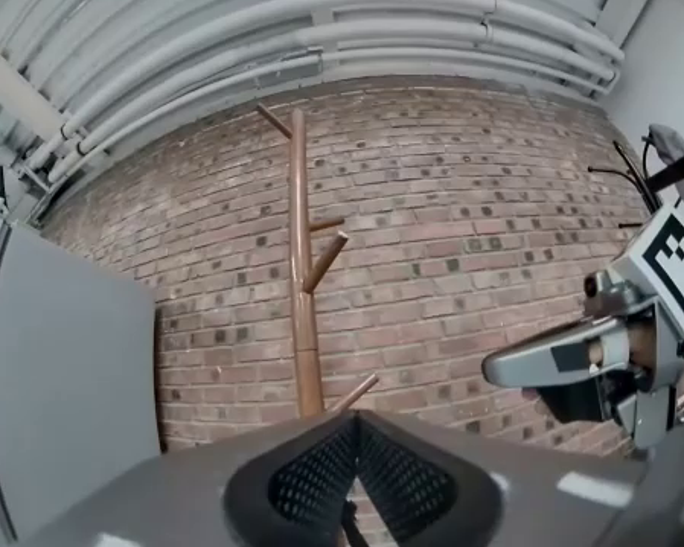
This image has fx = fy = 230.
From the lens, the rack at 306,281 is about 0.30 metres away.
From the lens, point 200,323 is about 0.67 metres away.
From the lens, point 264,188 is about 0.82 metres away.
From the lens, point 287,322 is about 0.64 metres away.
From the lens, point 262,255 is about 0.72 metres away.
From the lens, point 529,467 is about 0.04 metres away.
